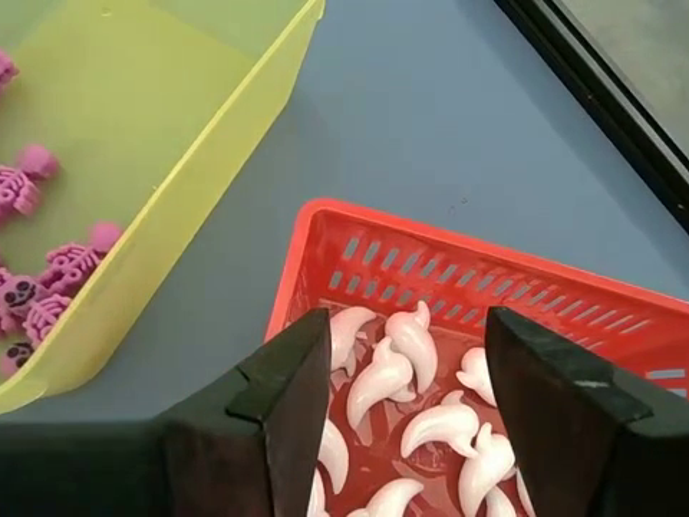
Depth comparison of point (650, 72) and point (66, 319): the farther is point (650, 72).
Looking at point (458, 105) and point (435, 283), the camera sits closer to point (435, 283).
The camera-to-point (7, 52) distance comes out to 20.2 cm.
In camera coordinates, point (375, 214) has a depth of 14.7 cm.
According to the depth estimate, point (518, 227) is 22.2 cm from the camera.
